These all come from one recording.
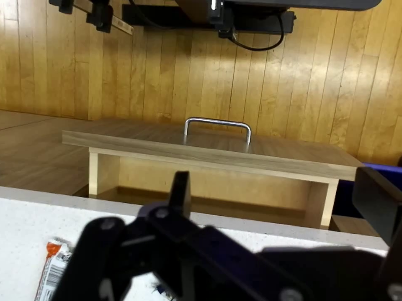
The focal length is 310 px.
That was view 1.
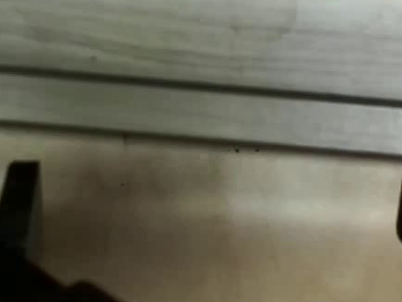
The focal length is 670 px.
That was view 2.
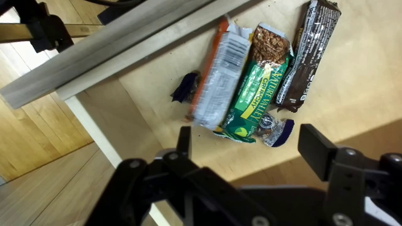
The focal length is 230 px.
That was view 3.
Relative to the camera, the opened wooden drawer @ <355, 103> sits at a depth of 29 cm.
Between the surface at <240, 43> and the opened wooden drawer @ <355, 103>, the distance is 17 cm.
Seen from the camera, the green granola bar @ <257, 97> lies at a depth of 25 cm.
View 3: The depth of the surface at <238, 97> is 25 cm.
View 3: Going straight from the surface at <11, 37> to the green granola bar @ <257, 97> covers 25 cm.
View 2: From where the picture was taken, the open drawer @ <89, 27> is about 13 cm away.
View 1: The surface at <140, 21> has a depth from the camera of 112 cm.
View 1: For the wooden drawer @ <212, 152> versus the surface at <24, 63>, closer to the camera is the wooden drawer @ <212, 152>.
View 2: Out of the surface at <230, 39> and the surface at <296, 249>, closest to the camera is the surface at <230, 39>.
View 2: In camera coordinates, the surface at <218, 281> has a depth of 25 cm.
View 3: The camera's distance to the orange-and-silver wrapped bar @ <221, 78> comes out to 24 cm.
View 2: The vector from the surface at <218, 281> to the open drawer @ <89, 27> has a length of 15 cm.
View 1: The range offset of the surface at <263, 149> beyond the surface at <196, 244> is 36 cm.
